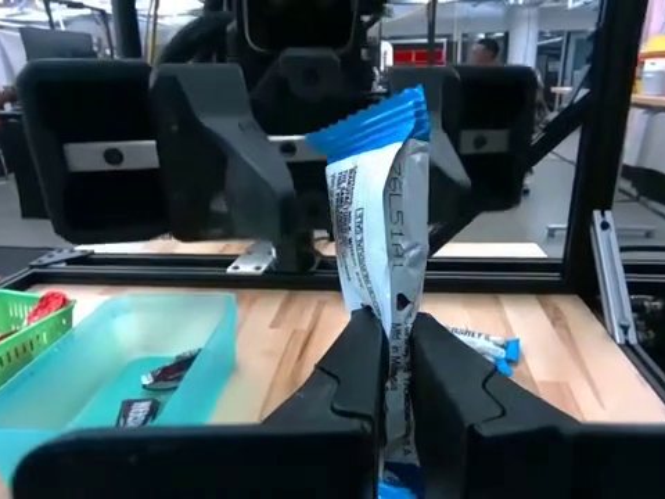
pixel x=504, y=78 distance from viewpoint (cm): 17.5
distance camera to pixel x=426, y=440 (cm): 7.7
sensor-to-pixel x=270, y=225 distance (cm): 10.4
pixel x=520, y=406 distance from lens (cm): 6.1
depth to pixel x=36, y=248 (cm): 324.4
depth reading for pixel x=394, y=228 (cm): 9.3
